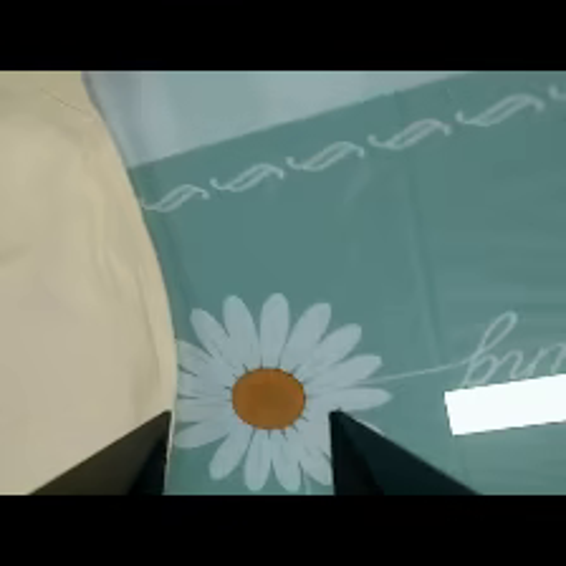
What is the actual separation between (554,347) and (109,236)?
0.23 metres

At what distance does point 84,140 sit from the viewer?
0.28 metres

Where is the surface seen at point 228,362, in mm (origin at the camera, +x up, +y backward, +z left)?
(-27, -320, 9)

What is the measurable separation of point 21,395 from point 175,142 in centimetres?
18.0

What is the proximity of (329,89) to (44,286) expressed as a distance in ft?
0.59

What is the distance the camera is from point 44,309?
12.62 inches

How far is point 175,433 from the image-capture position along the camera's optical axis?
1.124 ft

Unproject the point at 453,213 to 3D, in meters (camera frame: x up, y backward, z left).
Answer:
(0.048, -0.273, -0.098)

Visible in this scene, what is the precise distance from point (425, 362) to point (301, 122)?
140 millimetres

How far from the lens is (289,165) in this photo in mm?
274

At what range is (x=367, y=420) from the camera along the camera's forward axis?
32.6 cm

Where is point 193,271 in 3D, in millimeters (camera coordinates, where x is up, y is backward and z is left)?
(22, -301, 27)

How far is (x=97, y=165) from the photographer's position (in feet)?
0.94

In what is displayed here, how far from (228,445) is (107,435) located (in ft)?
0.24

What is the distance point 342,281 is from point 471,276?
2.46 inches

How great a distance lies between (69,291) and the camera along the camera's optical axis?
1.030 feet

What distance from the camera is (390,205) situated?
0.904 feet

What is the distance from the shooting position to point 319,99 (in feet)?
0.85
